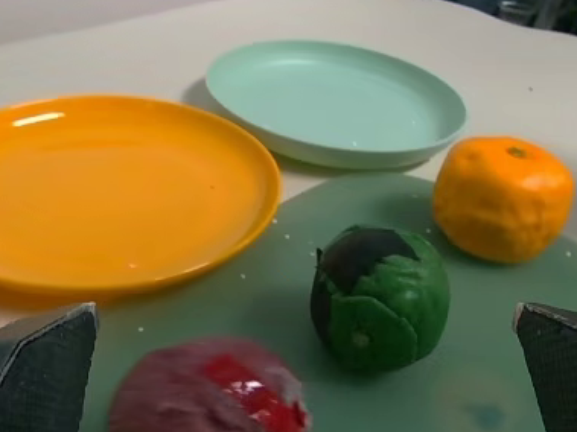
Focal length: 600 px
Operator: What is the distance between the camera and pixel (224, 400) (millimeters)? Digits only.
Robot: 171
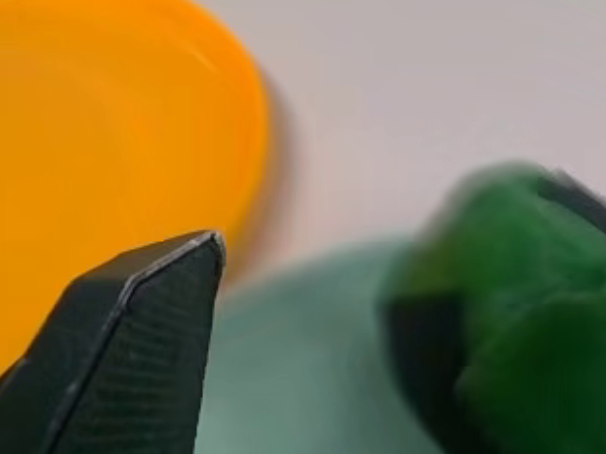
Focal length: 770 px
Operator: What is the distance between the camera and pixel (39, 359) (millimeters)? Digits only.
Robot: 70
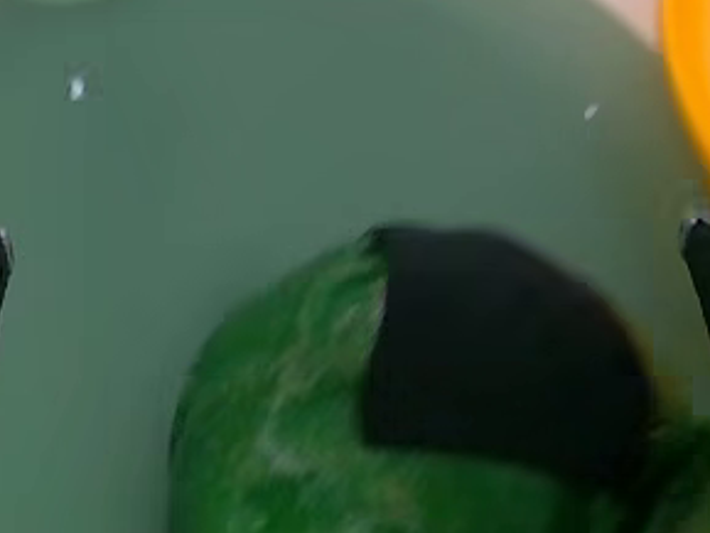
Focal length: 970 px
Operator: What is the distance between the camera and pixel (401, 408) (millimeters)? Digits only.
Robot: 101
